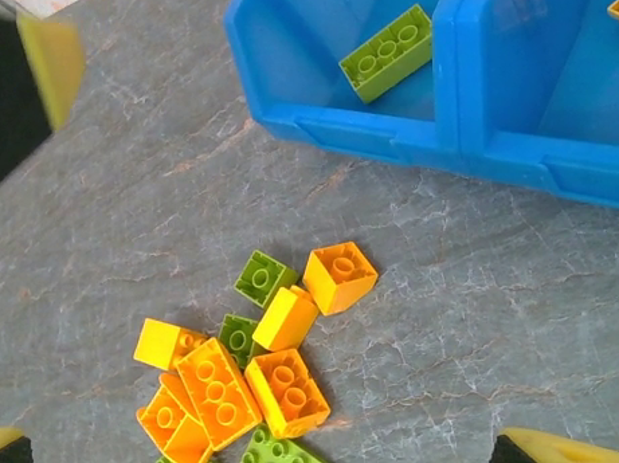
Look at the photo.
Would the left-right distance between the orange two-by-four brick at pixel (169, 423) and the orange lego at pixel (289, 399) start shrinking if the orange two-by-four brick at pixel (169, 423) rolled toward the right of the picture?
yes
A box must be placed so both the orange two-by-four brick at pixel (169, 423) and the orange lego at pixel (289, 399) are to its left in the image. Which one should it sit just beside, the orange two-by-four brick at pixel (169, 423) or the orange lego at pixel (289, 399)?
the orange lego
